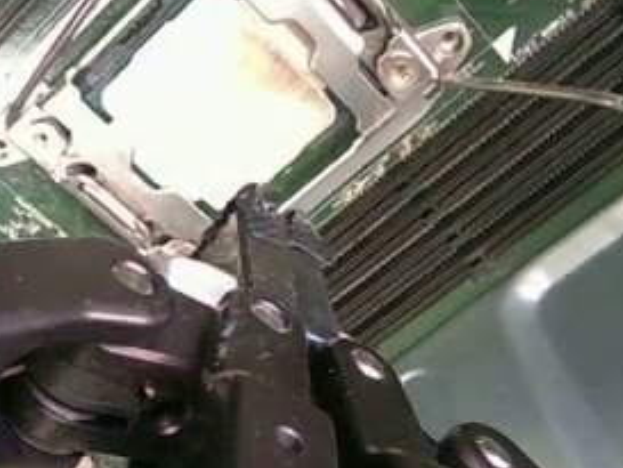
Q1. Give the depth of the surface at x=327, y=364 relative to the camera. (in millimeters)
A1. 124

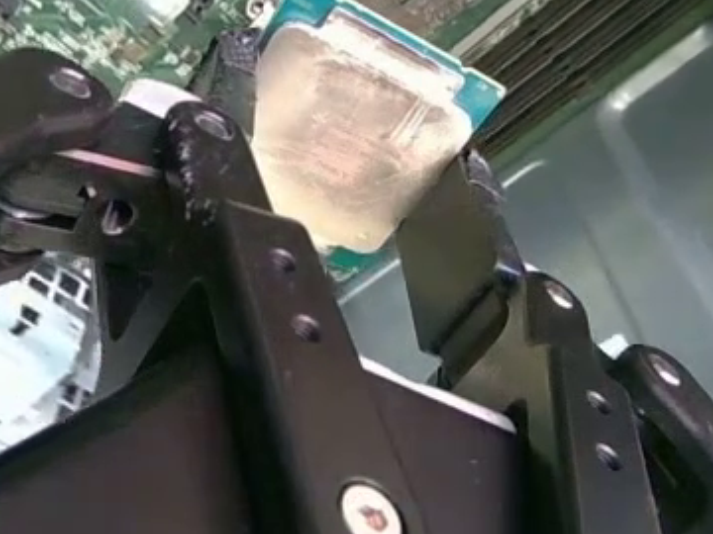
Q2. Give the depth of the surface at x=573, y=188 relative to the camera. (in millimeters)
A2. 294

